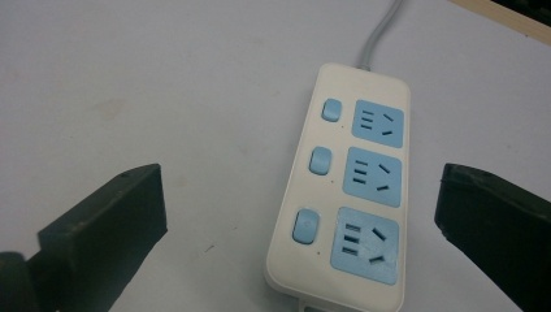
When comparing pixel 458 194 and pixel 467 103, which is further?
pixel 467 103

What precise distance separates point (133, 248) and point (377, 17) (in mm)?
331

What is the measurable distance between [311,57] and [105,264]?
0.244 metres

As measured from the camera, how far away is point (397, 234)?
0.502 ft

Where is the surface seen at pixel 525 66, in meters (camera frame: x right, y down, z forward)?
(0.255, -0.090, 0.286)

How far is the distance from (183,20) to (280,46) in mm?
101

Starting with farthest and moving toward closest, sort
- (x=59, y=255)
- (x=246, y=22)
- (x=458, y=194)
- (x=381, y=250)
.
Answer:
(x=246, y=22)
(x=381, y=250)
(x=458, y=194)
(x=59, y=255)

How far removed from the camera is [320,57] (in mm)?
267

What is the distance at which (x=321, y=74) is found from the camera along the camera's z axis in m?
0.214

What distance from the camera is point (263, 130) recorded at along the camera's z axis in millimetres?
218

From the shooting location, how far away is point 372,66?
26.6 centimetres

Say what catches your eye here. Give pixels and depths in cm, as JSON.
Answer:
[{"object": "white power strip", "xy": [350, 189], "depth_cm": 16.5}]

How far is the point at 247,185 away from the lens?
194 mm

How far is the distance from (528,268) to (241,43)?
0.260 metres

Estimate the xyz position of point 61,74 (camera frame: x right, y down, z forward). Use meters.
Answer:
(-0.176, -0.067, 0.231)

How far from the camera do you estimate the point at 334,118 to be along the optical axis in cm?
19.0

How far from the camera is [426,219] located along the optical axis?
191 mm

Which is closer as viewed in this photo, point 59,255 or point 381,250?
point 59,255
